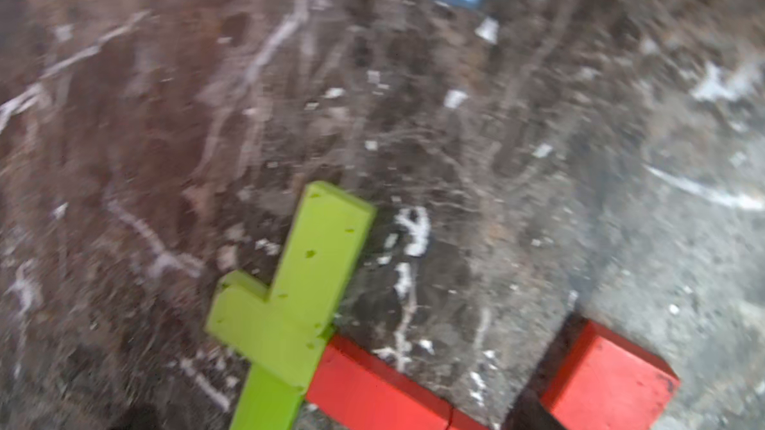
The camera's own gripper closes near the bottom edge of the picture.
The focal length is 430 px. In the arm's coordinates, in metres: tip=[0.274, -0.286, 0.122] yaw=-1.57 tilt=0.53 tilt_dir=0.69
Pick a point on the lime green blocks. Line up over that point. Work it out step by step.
Lime green blocks: pixel (296, 313)
Going straight down, the gripper lands at: (417, 283)
Offset right in the image ≈ -0.054 m
Offset up in the image ≈ -0.015 m
Image right, in the arm's axes = (cos(yaw), sin(yaw)) = (cos(-1.57), sin(-1.57)) = (0.001, -1.000)
Image up, in the arm's axes = (-sin(yaw), cos(yaw)) = (1.000, 0.001)
Move = offset right × image right + offset up × image up = -0.054 × (0.001, -1.000) + (-0.015) × (1.000, 0.001) = (-0.015, 0.054) m
Target = tip + move = (0.274, -0.286) + (-0.015, 0.054) = (0.259, -0.232) m
Length of the move = √((-0.015)² + 0.054²) = 0.056 m
Lined up to begin with (within 0.02 m)? 0.056 ≥ 0.02, so no
